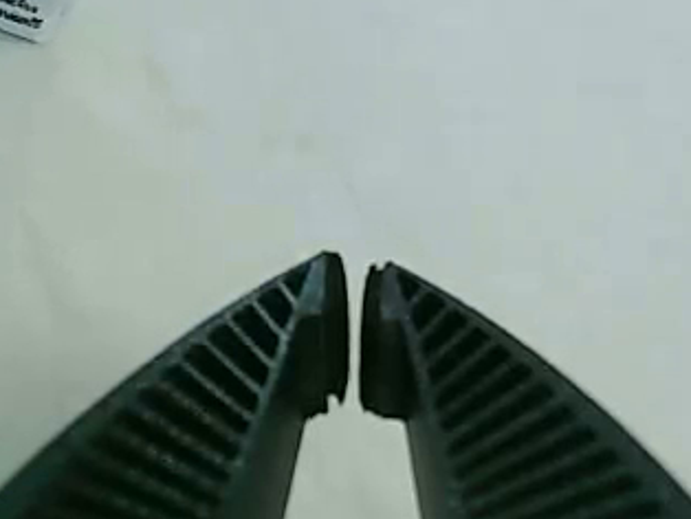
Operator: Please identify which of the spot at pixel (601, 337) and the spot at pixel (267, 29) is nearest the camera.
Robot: spot at pixel (601, 337)
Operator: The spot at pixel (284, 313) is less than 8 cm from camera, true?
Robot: no
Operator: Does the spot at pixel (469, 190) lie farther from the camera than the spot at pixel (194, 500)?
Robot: yes
